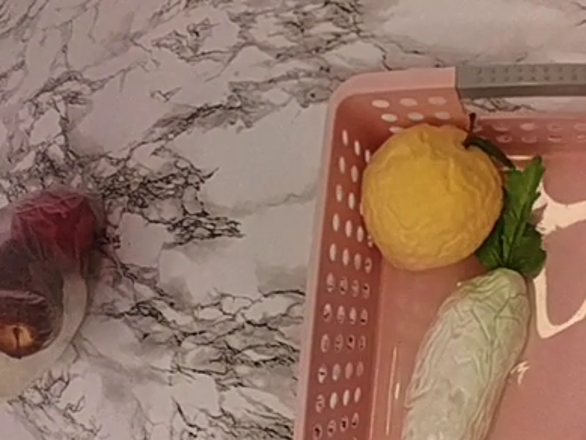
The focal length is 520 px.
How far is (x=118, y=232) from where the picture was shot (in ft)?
1.385

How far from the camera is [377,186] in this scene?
24.8cm

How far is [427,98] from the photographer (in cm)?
24.7

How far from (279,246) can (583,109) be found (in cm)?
20.9

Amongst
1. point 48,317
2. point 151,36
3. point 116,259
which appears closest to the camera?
point 48,317

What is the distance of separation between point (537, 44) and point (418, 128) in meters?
0.123

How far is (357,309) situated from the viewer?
0.917 feet

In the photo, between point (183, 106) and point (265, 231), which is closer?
point (265, 231)

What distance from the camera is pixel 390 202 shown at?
0.242 metres

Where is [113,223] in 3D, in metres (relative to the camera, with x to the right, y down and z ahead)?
(-0.153, 0.003, 0.426)

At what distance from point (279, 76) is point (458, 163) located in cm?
18.9

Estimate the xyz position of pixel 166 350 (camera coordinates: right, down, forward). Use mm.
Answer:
(-96, 96, 375)

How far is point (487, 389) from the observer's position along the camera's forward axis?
22.7 cm

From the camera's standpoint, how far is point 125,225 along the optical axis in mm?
420

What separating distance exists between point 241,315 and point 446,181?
180 mm

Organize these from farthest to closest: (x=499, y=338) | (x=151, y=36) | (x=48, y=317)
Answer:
1. (x=151, y=36)
2. (x=48, y=317)
3. (x=499, y=338)

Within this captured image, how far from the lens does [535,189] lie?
242 mm

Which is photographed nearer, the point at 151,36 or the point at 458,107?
the point at 458,107

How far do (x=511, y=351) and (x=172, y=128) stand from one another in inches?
12.21

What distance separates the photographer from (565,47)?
0.287 meters

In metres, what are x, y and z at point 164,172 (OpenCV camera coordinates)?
(-0.103, -0.038, 0.411)

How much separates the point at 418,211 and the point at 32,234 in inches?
10.98

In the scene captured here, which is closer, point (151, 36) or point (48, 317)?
point (48, 317)
